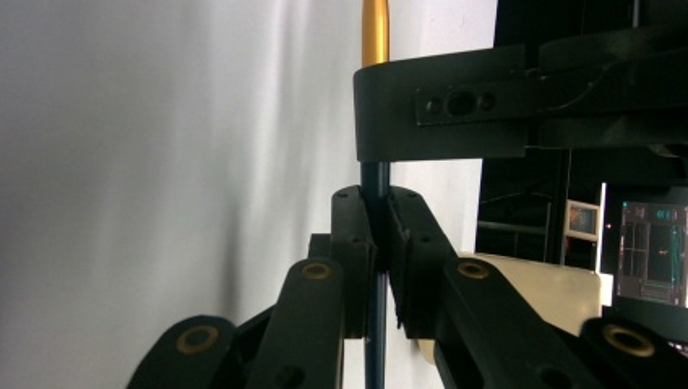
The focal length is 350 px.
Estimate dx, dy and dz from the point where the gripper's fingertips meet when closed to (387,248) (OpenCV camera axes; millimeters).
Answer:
(2, 6, -22)

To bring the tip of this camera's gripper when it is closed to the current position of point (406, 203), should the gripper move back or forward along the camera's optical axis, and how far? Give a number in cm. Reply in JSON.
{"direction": "back", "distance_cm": 2.4}

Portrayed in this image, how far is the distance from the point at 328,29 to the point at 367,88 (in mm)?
80

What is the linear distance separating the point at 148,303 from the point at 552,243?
1.157m

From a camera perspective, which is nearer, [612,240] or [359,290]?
[359,290]

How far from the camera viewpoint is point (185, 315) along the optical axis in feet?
0.323

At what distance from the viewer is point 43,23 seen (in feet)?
0.222

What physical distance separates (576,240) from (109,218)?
1592 mm

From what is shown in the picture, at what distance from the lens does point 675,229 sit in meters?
1.219

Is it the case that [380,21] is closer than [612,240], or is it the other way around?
[380,21]

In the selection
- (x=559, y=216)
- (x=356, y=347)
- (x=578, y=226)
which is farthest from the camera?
(x=578, y=226)

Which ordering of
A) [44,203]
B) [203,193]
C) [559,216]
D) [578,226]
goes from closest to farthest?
[44,203]
[203,193]
[559,216]
[578,226]

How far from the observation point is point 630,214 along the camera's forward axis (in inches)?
51.01

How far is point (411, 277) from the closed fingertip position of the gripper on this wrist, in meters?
0.040

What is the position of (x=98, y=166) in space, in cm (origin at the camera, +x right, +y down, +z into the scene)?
(-5.4, -0.6, 7.7)

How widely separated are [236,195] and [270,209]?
16mm

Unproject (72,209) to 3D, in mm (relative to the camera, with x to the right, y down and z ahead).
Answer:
(-57, 3, 74)

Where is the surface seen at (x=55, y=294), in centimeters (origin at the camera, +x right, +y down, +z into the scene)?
(-5.9, 2.1, 7.2)

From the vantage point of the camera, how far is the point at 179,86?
0.302 ft

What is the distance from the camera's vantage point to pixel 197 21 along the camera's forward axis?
0.311ft

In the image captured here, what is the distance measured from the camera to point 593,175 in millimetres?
1335

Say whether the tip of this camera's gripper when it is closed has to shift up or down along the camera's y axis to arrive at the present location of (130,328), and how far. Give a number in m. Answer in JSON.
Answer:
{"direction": "down", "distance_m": 0.024}

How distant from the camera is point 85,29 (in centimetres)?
7.3

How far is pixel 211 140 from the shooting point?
4.01 inches

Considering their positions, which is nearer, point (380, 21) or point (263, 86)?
point (380, 21)

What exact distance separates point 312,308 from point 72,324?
2.21 inches

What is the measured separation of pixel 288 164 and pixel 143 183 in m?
0.054
